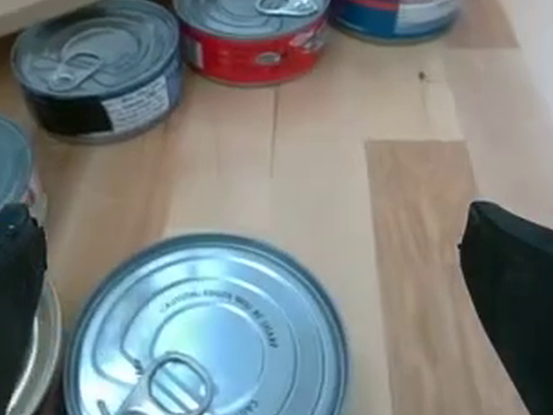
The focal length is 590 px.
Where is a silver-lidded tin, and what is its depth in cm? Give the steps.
Location: (202, 346)
Edge pixels: (71, 344), (346, 344)
Span in pixels = 346 − 71 = 275 px
Real span ≈ 8.4 cm
Distance = focal length × real span / span in pixels = 590 × 8.4 / 275 = 18.0 cm
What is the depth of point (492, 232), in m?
0.095
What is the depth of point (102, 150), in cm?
29.4
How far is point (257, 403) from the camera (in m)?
0.167
